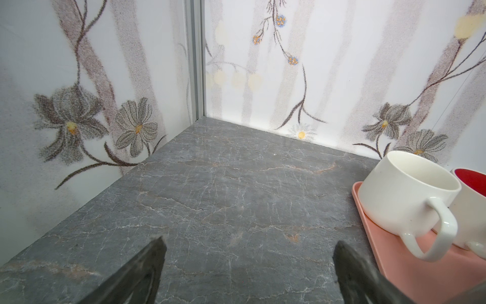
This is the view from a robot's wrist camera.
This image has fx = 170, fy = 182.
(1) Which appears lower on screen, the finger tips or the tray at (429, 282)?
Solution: the tray at (429, 282)
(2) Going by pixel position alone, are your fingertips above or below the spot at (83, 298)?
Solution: above
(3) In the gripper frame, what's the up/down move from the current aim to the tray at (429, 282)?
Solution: down by 130mm
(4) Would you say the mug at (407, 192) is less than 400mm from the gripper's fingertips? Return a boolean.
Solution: true
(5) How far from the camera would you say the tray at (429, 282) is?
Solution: 197mm
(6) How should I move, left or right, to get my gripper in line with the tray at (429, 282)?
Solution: right
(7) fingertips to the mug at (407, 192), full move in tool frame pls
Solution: right by 200mm; down by 51mm; forward by 103mm
